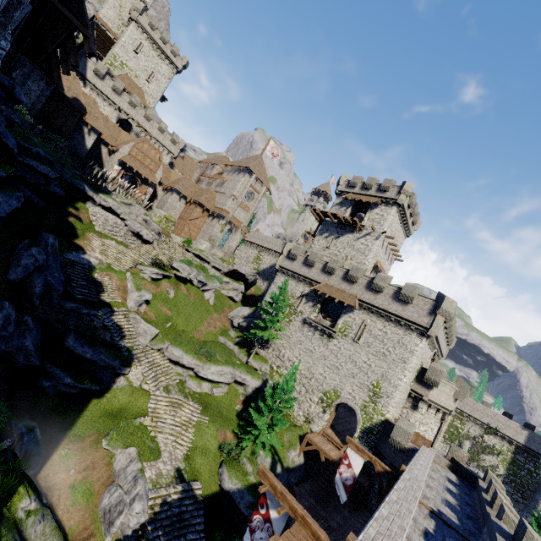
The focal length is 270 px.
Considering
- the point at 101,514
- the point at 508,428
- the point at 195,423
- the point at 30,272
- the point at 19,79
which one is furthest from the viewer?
the point at 508,428

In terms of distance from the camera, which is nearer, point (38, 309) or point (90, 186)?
point (38, 309)

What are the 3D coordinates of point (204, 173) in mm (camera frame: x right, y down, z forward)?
(-12609, -18629, 52062)

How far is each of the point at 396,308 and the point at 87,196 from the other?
111 feet

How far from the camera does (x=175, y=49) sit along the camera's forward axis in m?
53.9

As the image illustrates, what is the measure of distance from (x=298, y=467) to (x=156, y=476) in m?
13.8

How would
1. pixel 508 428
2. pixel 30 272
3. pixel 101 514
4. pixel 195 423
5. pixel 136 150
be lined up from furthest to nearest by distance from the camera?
pixel 508 428 → pixel 136 150 → pixel 195 423 → pixel 30 272 → pixel 101 514

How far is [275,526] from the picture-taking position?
8.92 metres

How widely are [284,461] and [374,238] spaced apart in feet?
94.8

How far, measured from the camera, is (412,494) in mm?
12148

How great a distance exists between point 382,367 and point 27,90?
4217 centimetres

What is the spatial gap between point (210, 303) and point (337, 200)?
84.5 feet

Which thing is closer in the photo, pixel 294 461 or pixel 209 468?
pixel 209 468

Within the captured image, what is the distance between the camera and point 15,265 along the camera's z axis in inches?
740

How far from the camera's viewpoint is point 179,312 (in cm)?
3080

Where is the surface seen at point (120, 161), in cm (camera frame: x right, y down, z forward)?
(-2042, -1490, 3681)

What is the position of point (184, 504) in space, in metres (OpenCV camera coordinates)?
(-5.18, 14.12, 16.34)

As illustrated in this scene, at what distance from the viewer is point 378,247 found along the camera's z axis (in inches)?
1501

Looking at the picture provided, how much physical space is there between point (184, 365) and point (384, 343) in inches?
780

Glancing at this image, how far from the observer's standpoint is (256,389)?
27.6 metres

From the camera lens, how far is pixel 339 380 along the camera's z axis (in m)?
28.5

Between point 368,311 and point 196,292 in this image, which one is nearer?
point 368,311

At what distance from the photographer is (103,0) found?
73688 mm
